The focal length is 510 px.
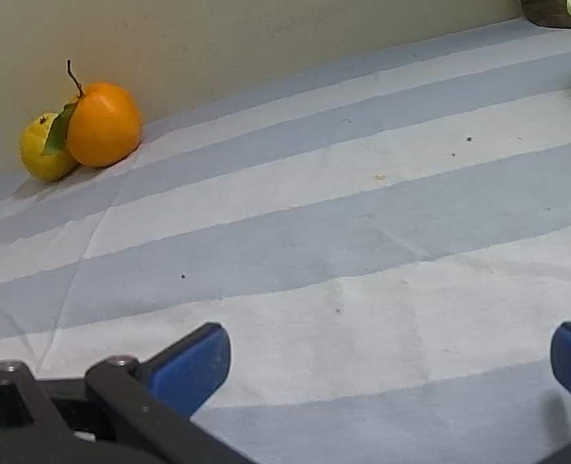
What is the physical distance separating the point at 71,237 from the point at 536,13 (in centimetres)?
43.6

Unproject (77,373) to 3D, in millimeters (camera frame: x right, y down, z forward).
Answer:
(-111, 73, 246)

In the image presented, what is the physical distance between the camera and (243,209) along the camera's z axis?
303 millimetres

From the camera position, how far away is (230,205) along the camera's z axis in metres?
0.313

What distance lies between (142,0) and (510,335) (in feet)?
1.459

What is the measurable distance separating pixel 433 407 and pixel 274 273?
109mm

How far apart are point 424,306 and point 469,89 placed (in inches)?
7.39

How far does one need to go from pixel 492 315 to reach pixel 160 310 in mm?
163

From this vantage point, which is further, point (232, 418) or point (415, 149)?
point (415, 149)

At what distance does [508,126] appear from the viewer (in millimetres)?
264

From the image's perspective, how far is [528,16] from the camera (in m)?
0.402

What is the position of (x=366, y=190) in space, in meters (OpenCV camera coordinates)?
(0.042, -0.022, 0.268)

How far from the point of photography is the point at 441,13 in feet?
1.416

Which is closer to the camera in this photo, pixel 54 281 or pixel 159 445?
pixel 159 445

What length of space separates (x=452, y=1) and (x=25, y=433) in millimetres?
471

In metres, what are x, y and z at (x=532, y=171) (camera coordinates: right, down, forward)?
(0.119, -0.029, 0.227)

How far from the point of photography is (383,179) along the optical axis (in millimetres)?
271

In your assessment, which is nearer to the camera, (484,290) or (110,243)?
(484,290)

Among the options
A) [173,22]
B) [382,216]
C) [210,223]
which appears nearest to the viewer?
[382,216]

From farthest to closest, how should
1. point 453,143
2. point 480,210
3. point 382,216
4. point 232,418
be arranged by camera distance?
1. point 453,143
2. point 382,216
3. point 480,210
4. point 232,418

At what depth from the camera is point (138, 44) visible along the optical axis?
0.479 m

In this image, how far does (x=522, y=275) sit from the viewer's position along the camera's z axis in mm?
184

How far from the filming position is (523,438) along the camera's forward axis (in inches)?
5.38
